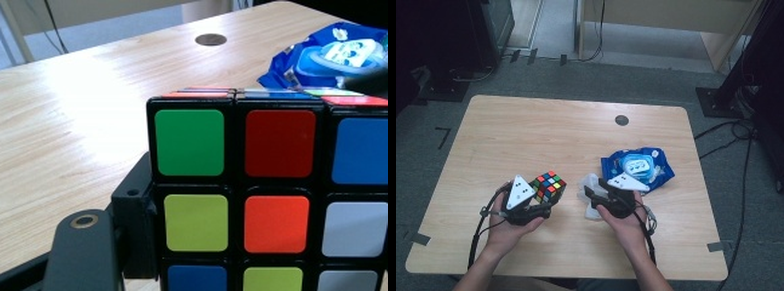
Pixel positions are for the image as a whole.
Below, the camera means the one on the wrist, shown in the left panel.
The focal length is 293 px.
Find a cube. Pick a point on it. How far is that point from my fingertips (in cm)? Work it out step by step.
Where the fingertips would meet: at (257, 166), depth ≈ 11.2 cm
Cube: at (277, 207), depth ≈ 7.4 cm
Ahead = object depth − fingertip depth = 7.4 − 11.2 = -3.8 cm
Right of the fingertips ≈ 0.2 cm
Down from the fingertips ≈ 1.0 cm
Distance = √(ahead² + right² + down²) = √((-3.8)² + 0.2² + 1.0²) = 3.9 cm
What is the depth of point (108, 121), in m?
0.30
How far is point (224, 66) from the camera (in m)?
0.39
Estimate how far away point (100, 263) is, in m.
0.06
